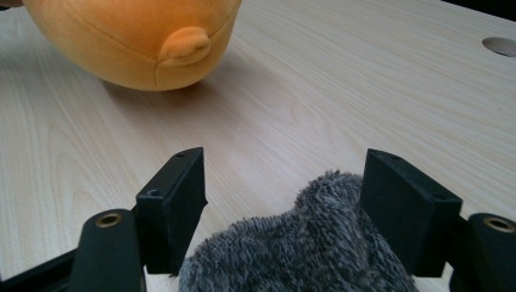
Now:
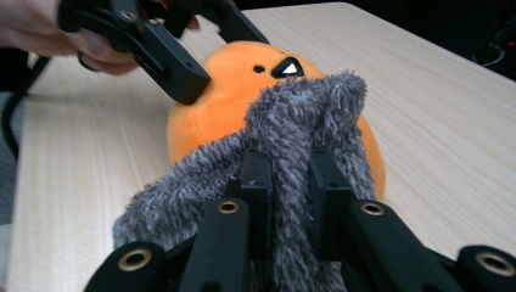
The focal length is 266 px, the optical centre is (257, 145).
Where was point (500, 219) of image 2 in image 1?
[370, 84]
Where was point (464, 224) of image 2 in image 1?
[340, 92]
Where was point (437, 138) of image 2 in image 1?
[331, 39]
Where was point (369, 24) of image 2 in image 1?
out of view
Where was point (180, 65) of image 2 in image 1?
moved
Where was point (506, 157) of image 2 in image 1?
[387, 44]
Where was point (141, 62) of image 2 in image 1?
moved
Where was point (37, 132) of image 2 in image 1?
out of view
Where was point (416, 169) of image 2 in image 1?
[308, 63]
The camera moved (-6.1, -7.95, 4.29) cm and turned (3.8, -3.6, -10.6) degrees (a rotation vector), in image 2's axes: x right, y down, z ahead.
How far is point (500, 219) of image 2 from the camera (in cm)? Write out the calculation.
In image 1: (370, 84)
Lens distortion: small
Without the rotation = (370, 84) rotated by (-3.8, 3.6, 10.6) degrees = (397, 124)
Parallax in x = 397 − 500 = -103 px
Pixels from centre = 397 − 257 = 140 px
Depth = (focal length × move right − pixels from centre × move ahead) / parallax = (266 × (-6.1) − 140 × 4.29) / (-103) = (-1622.6 − 600.6) / (-103) = -2223.2 / (-103) = 21.6 cm
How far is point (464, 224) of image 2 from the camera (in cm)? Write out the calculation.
In image 1: (340, 92)
Lens distortion: small
Without the rotation = (340, 92) rotated by (-3.8, 3.6, 10.6) degrees = (365, 127)
Parallax in x = 365 − 464 = -99 px
Pixels from centre = 365 − 257 = 108 px
Depth = (focal length × move right − pixels from centre × move ahead) / parallax = (266 × (-6.1) − 108 × 4.29) / (-99) = (-1622.6 − 463.32) / (-99) = -2085.92 / (-99) = 21.1 cm
